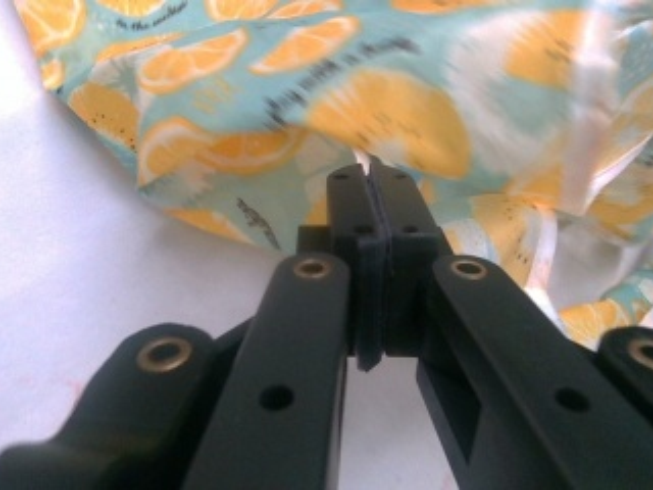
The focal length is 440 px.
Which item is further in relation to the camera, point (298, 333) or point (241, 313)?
point (241, 313)

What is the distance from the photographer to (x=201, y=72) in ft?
0.421

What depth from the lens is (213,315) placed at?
16.5 centimetres

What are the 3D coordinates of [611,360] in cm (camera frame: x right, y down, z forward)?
(4.1, 1.7, 6.2)

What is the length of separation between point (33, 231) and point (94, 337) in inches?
1.75

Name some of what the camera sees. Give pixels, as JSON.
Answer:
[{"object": "bag", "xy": [392, 113]}]

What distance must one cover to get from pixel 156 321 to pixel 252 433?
11.9cm

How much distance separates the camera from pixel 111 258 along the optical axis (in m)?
0.161

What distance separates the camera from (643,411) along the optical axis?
2.23 inches

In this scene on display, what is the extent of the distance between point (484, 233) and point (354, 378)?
7.5 cm

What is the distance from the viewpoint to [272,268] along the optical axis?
18.3 centimetres

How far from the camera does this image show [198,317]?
16.3 cm

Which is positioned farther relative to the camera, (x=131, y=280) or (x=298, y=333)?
(x=131, y=280)

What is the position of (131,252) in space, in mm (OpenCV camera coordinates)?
(-72, 3, 165)

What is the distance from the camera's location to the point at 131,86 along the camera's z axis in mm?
146

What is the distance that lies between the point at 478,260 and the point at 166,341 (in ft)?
0.186

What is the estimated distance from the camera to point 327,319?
0.068 metres

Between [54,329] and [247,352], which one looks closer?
[247,352]
